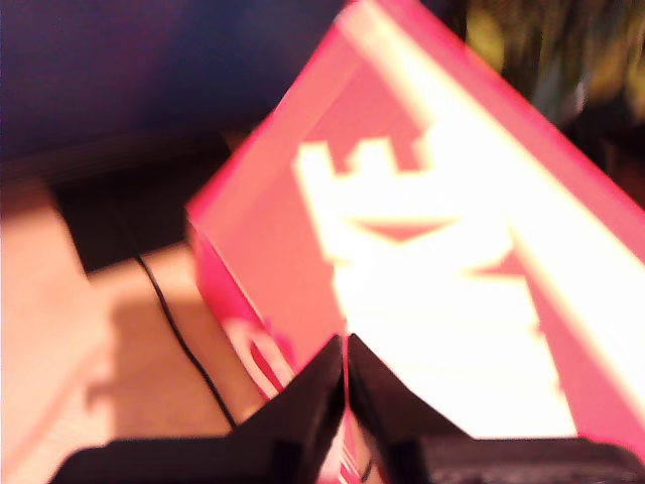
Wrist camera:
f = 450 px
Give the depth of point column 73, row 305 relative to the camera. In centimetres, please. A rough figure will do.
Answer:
41
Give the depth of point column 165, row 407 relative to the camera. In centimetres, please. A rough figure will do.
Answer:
38
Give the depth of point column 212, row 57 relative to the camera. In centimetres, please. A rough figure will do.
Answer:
34
